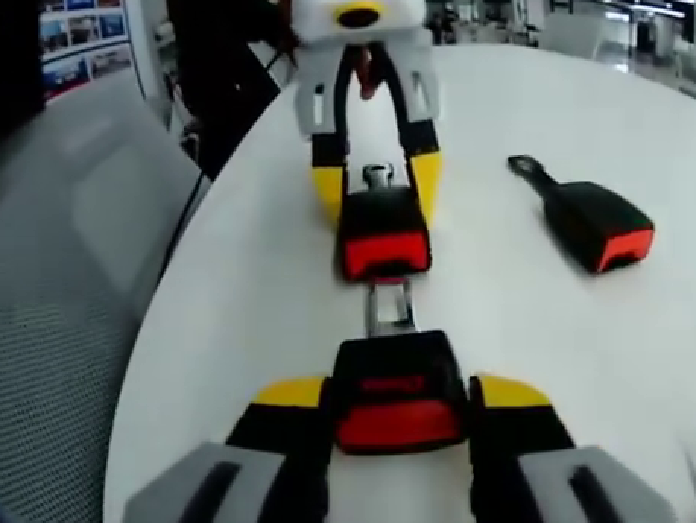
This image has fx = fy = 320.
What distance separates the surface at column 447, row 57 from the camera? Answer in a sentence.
From where the picture was taken, the surface at column 447, row 57 is about 88.4 cm away.

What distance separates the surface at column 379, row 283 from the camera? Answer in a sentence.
From where the picture was taken, the surface at column 379, row 283 is about 18.1 cm away.

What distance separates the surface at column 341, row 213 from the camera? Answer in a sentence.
From where the picture was taken, the surface at column 341, row 213 is about 20.0 cm away.

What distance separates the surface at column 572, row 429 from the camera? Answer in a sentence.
From where the picture was taken, the surface at column 572, row 429 is about 9.5 cm away.

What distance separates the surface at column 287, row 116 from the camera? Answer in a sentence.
From where the picture was taken, the surface at column 287, row 116 is about 54.7 cm away.

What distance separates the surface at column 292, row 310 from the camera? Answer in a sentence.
From where the picture was taken, the surface at column 292, row 310 is about 18.3 cm away.

